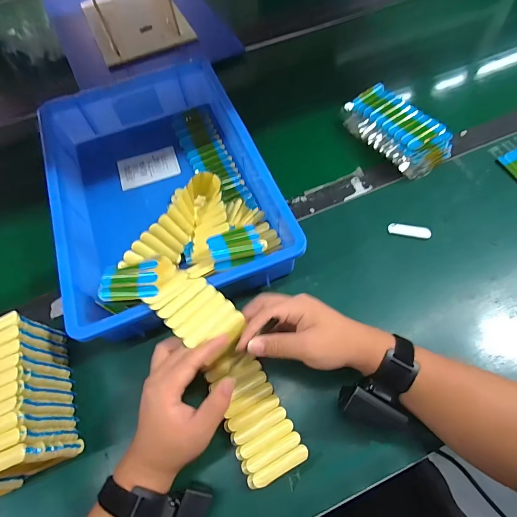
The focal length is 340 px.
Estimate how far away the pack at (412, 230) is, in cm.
50.4
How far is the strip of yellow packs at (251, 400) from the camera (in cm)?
38.0
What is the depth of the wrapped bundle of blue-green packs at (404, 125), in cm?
55.7
